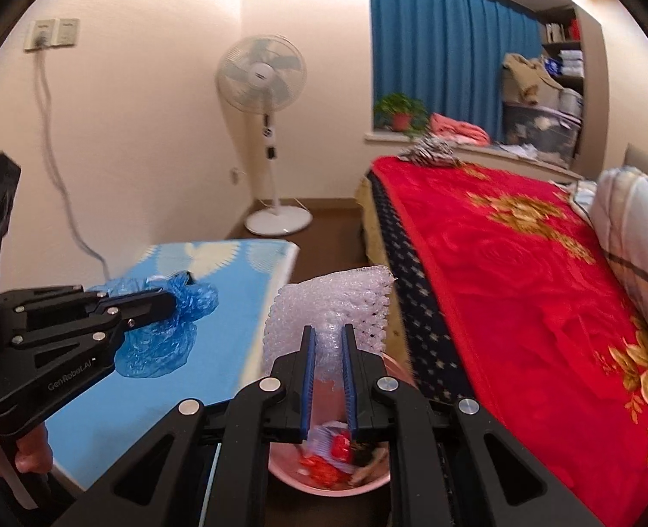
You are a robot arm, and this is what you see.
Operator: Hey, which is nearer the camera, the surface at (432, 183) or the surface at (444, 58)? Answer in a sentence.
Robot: The surface at (432, 183) is closest.
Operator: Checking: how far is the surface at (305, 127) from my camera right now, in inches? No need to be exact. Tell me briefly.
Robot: 57 inches or so.
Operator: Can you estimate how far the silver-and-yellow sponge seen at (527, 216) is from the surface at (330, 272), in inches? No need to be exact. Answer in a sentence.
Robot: No silver-and-yellow sponge in view, so I can't say.
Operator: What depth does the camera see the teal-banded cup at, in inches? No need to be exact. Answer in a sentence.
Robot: I can't tell, because I don't see any teal-banded cup.
